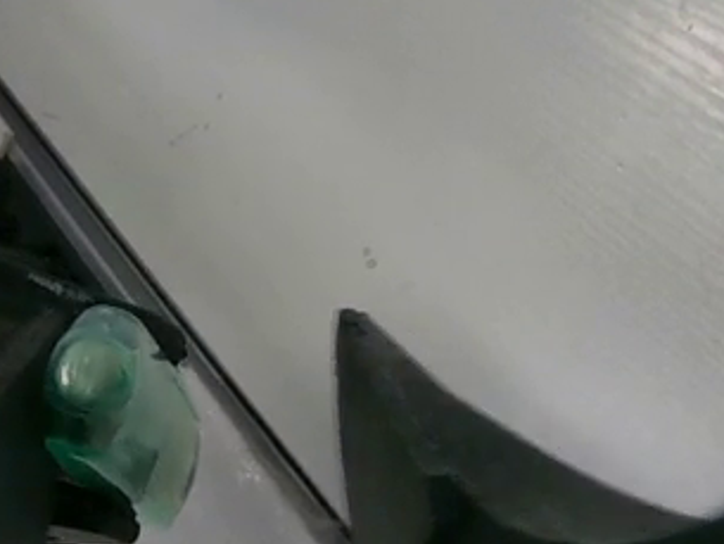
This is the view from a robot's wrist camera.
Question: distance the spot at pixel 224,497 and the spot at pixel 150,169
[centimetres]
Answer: 16.2 centimetres

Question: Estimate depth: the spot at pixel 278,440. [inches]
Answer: 15.5 inches

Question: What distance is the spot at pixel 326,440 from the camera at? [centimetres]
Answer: 36.9 centimetres

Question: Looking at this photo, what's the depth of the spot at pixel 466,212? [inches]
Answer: 13.4 inches

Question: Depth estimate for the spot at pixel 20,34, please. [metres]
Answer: 0.538 metres

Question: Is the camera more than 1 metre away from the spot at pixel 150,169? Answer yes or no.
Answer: no

